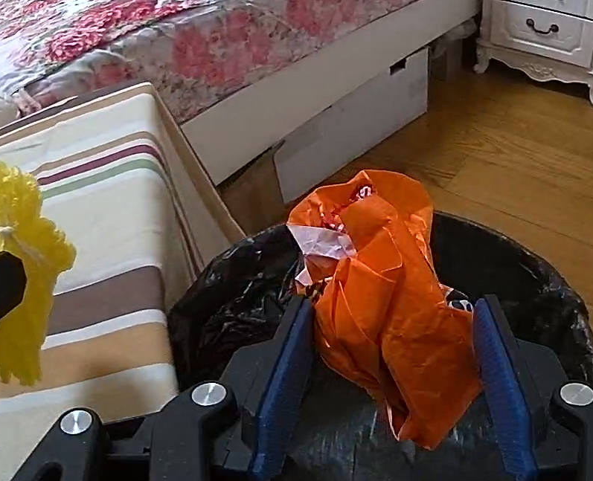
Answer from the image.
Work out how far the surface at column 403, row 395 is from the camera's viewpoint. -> 4.3 in
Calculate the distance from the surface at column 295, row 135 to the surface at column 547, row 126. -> 34.2 in
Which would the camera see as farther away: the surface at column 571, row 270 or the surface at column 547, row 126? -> The surface at column 547, row 126
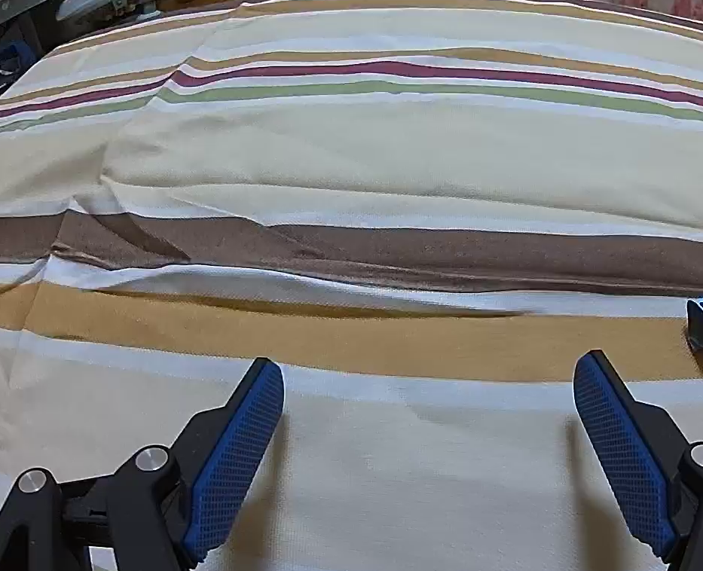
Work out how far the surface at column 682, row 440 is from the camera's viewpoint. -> 2.8 in
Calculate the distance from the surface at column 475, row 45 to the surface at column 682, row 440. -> 9.8 in
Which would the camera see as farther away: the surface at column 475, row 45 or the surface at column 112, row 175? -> The surface at column 475, row 45
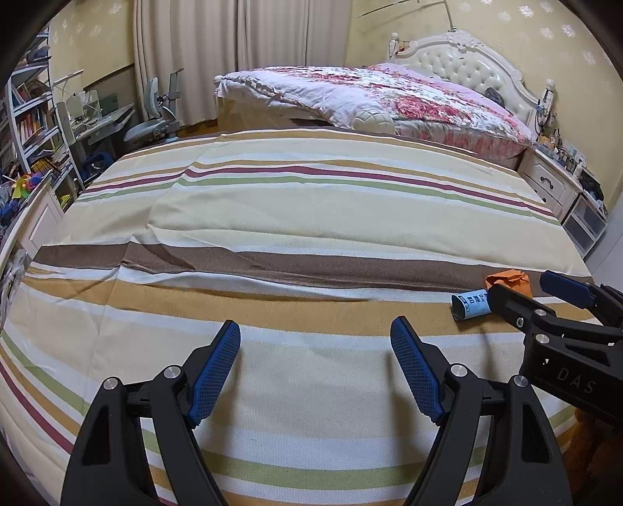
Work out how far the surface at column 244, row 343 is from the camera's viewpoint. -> 4.8 in
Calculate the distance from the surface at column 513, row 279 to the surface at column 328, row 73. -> 50.7 in
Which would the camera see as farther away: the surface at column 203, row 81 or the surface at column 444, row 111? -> The surface at column 203, row 81
